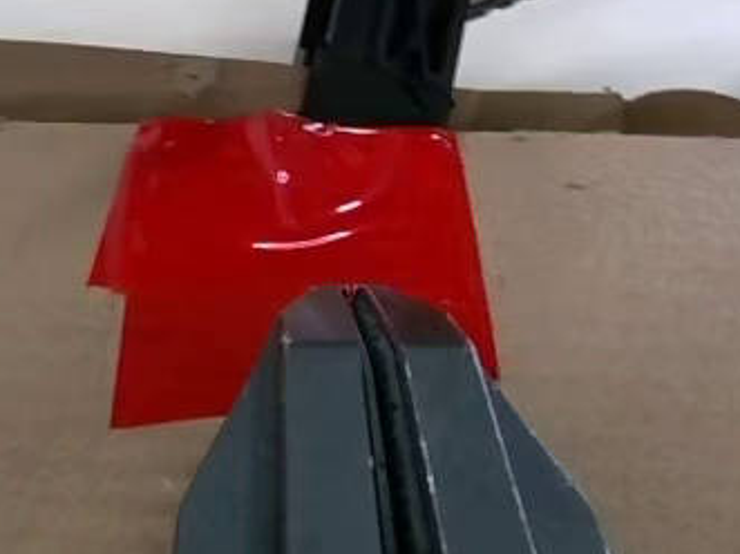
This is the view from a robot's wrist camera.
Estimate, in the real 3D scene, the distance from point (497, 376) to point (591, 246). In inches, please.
Roughly 1.0 inches.
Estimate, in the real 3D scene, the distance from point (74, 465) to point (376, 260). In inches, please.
Roughly 1.9 inches.
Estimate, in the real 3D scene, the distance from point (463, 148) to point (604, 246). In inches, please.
Roughly 1.0 inches.
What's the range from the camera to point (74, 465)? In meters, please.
Roughly 0.095 meters.
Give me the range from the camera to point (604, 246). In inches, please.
Roughly 4.9 inches.
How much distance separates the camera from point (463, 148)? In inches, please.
Roughly 5.3 inches.
